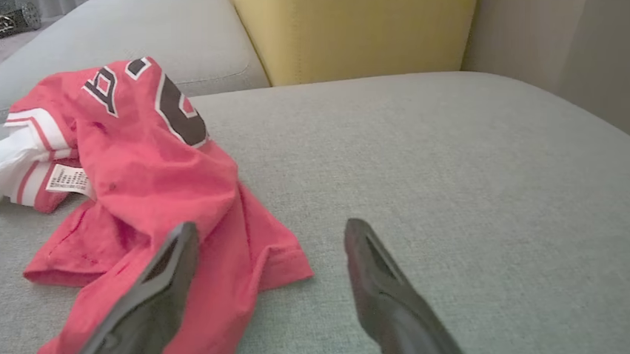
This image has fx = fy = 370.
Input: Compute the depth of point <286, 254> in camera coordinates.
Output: Approx. 0.192 m.
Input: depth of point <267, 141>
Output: Approx. 0.314 m.
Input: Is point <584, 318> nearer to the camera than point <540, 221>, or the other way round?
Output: Point <584, 318>.
